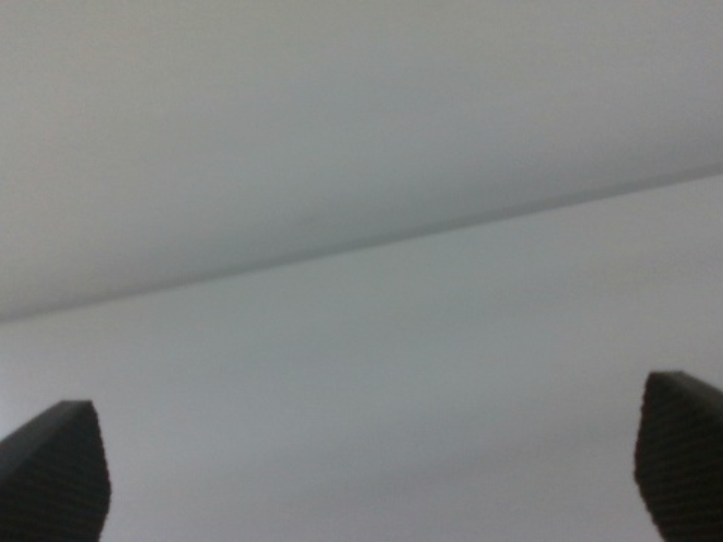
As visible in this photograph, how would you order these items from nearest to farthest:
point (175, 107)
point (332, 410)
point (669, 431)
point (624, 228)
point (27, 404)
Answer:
point (669, 431)
point (332, 410)
point (27, 404)
point (175, 107)
point (624, 228)

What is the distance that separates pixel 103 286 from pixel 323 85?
0.868 ft

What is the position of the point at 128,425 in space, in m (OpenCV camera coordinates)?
(-0.153, 0.101, 0.444)

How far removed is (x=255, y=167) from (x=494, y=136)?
21.9cm

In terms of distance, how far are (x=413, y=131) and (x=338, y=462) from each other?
0.32m

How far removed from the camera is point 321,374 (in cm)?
46.6

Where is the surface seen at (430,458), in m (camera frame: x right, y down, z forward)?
(0.039, 0.108, 0.394)

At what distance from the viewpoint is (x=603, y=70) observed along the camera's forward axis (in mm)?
615

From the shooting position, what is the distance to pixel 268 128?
566mm

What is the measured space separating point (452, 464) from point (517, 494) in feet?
0.12

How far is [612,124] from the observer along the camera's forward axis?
646mm

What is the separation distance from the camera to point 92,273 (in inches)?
23.54

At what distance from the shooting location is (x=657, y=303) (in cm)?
49.8

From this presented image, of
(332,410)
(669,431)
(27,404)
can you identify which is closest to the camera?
(669,431)

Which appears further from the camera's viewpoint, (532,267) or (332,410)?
(532,267)

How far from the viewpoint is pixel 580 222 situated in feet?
1.97

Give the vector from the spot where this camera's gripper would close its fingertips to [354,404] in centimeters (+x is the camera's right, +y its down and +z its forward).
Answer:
(-0.5, 5.4, 31.8)

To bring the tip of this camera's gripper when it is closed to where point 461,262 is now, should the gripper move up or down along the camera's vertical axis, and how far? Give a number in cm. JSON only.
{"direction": "up", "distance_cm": 3.8}

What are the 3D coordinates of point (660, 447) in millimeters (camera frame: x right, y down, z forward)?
(49, 29, 114)

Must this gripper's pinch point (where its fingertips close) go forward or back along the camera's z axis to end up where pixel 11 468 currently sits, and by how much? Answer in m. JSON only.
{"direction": "back", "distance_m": 0.028}

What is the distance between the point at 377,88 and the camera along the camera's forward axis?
1.871 ft

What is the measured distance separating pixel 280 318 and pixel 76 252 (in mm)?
198

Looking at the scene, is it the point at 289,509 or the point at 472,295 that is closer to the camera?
the point at 289,509

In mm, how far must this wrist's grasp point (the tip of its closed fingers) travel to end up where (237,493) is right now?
293

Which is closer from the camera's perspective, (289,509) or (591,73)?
(289,509)

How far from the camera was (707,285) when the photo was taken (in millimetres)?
509

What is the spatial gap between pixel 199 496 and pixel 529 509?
18.2 cm
